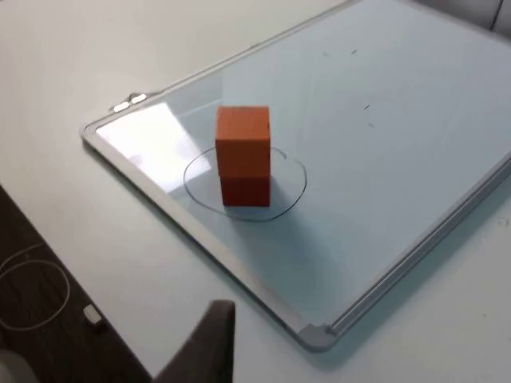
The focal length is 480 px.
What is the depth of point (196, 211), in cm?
51.0
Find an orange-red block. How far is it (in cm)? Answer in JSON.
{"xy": [242, 141], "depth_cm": 43.7}
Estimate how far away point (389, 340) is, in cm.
41.9
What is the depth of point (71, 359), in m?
1.265
